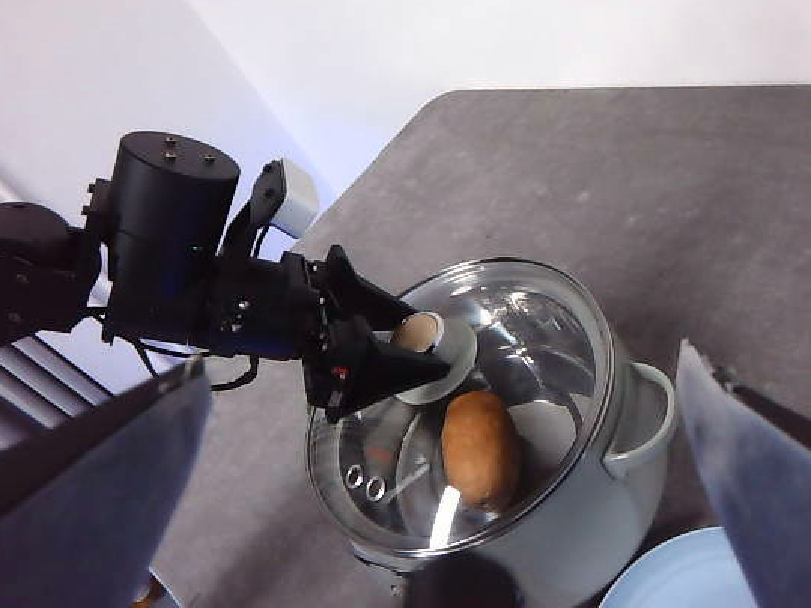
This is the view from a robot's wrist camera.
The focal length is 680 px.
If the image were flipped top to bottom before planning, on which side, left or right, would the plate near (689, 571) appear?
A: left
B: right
B

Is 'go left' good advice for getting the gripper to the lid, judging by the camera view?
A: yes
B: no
A

